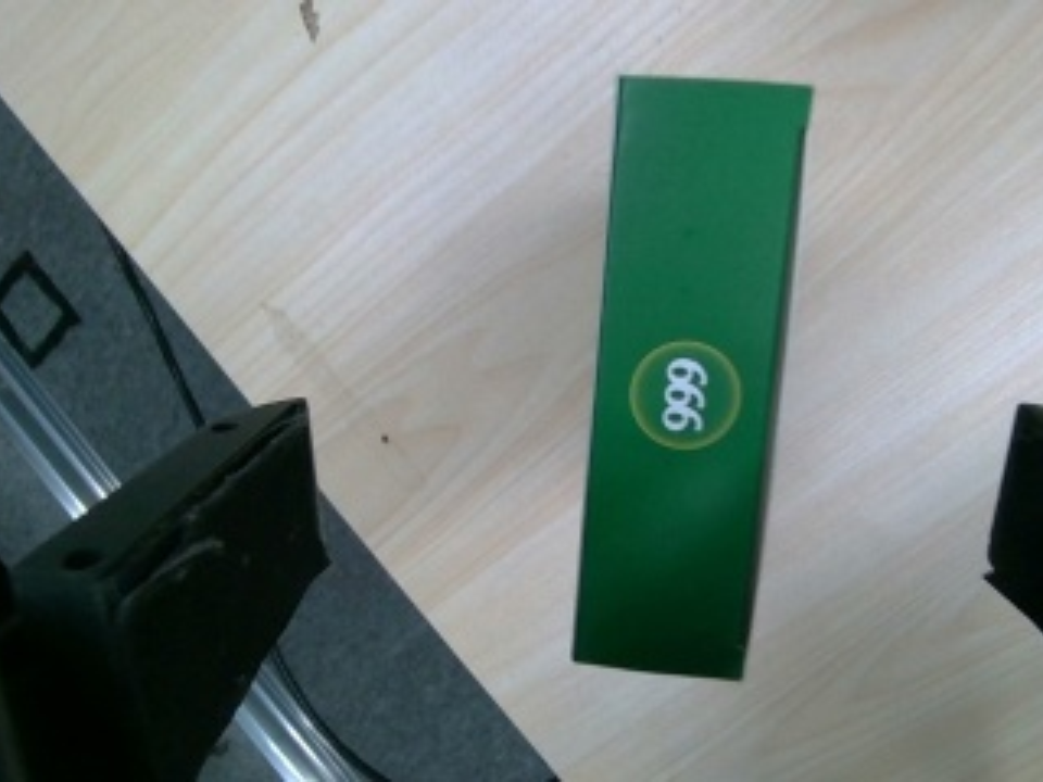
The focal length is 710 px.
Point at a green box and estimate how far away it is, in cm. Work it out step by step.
Location: (712, 135)
Endpoints: (657, 668), (716, 81)
Size in the image = √((716 − 657)² + (668 − 81)²) = 590 px
Real size ≈ 9.1 cm
Distance from the camera = focal length × real size ÷ size in the image = 710 × 9.1 ÷ 590 = 11.0 cm
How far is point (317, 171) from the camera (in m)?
0.26
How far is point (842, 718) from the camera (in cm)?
26.1
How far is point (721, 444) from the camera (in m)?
0.11
